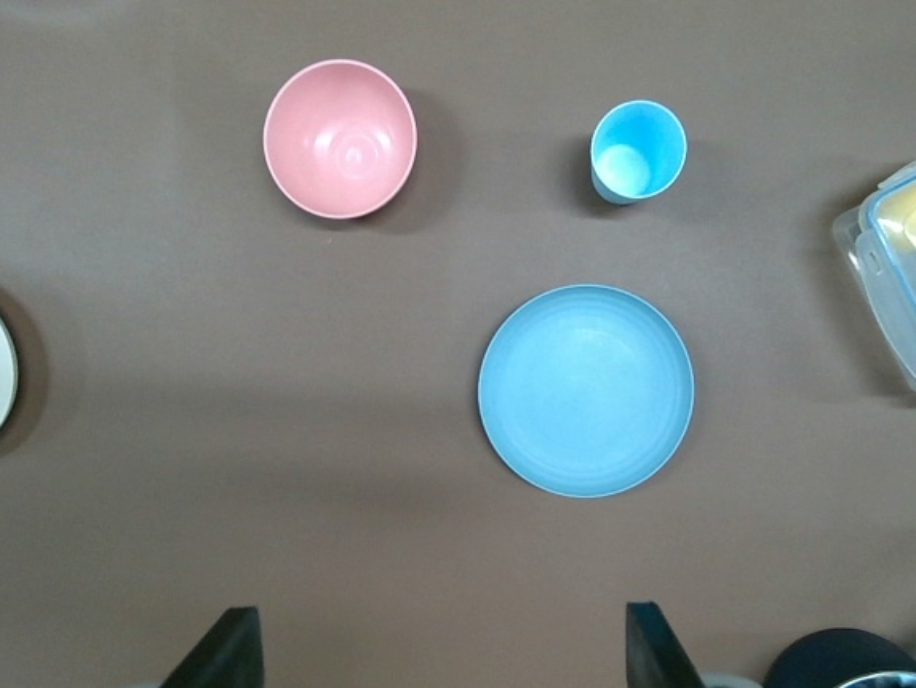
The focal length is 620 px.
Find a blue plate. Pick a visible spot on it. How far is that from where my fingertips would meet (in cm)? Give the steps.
Where the fingertips would meet: at (445, 612), depth ≈ 16.4 cm
Blue plate: at (587, 391), depth ≈ 59.5 cm
Ahead = object depth - fingertip depth = 59.5 - 16.4 = 43.1 cm
Right of the fingertips ≈ 10.7 cm
Down from the fingertips ≈ -5.5 cm
Total distance = sqrt(ahead^2 + right^2 + down^2) = sqrt(43.1^2 + 10.7^2 + (-5.5)^2) = 44.7 cm
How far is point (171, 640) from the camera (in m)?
0.64
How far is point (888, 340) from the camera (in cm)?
52.3
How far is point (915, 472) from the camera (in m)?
0.59
